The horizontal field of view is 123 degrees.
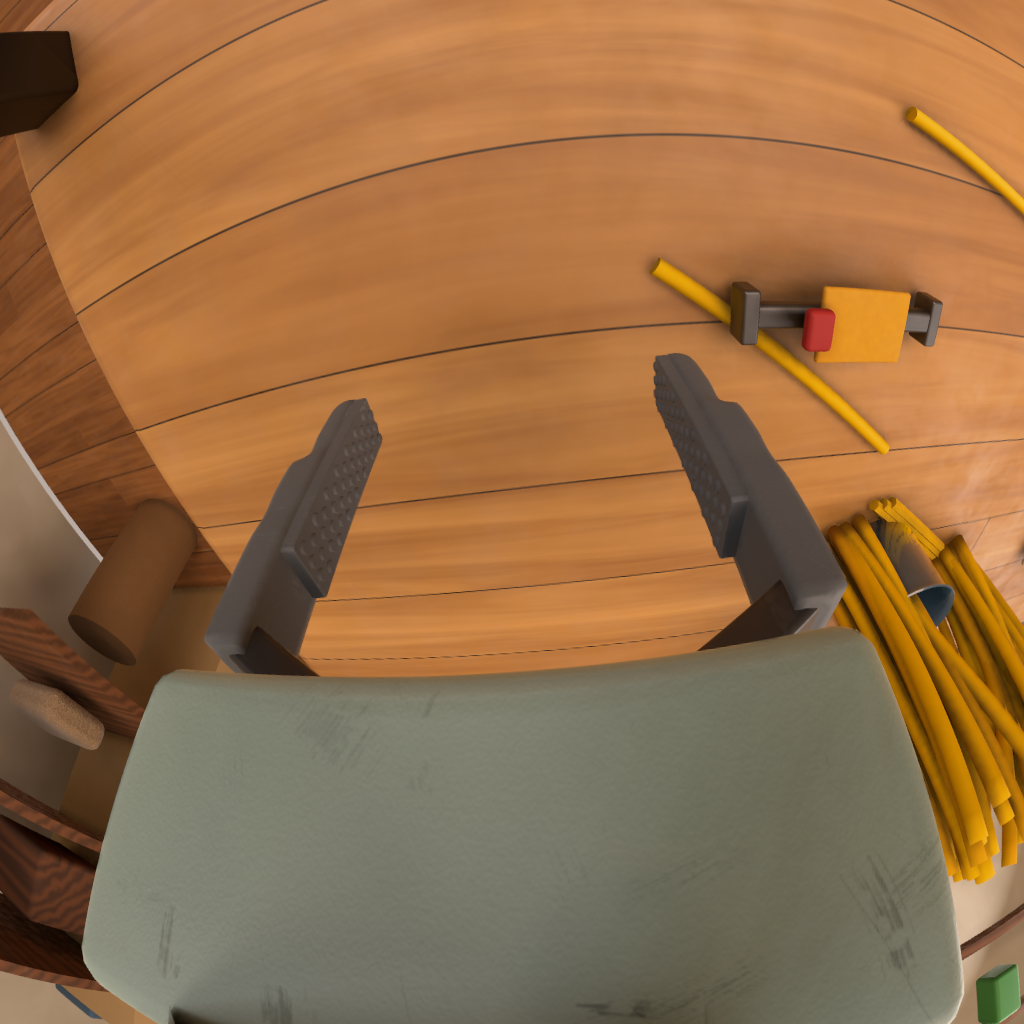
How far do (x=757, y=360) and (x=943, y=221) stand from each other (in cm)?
16.2

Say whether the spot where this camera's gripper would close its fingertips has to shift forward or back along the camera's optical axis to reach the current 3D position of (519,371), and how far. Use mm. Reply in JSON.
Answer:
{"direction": "forward", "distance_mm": 121}

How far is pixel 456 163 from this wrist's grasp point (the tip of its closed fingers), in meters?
0.14

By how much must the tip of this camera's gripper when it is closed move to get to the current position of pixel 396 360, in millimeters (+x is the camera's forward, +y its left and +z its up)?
(116, 63, 50)

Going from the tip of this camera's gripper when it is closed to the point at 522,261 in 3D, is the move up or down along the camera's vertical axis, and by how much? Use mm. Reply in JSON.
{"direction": "up", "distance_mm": 89}

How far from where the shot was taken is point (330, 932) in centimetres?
2.6

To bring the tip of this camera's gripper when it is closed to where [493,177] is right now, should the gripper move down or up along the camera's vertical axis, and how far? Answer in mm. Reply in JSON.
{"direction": "up", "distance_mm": 121}

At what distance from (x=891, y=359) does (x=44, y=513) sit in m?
2.35

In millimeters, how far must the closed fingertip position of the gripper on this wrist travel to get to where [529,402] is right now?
138

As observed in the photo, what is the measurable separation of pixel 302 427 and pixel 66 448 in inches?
66.22

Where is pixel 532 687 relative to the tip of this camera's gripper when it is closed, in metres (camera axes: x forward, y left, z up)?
(-0.089, -0.002, -0.048)

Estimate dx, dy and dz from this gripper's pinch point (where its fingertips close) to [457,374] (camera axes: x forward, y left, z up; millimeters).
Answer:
(122, 29, 43)

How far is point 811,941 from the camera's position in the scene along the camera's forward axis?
0.065ft

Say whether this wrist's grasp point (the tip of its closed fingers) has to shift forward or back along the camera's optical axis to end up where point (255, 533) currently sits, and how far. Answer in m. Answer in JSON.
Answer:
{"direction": "back", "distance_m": 0.040}

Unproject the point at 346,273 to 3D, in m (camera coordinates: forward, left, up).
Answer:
(0.213, 0.084, 0.121)

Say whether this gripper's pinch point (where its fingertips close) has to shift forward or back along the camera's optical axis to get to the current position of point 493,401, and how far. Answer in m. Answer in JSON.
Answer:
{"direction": "forward", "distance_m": 0.134}

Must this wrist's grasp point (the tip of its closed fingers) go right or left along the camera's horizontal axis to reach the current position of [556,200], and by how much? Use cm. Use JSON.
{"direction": "right", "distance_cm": 2.1}

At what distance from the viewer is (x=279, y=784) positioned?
37mm

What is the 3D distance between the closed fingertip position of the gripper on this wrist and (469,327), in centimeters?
12.3

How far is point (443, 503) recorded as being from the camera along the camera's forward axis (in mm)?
317
